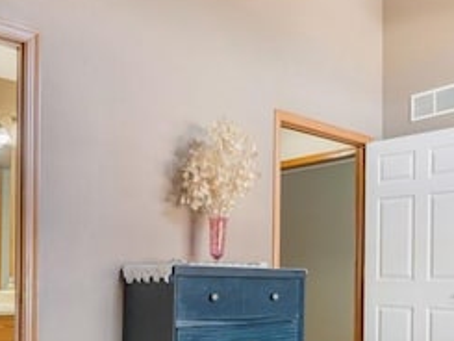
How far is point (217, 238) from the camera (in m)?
2.861
